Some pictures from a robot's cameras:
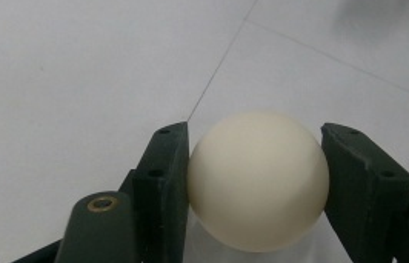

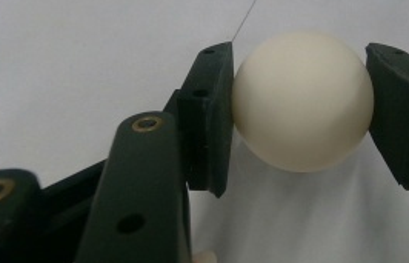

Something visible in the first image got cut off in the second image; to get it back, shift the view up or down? up
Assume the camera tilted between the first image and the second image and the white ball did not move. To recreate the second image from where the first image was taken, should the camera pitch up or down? down
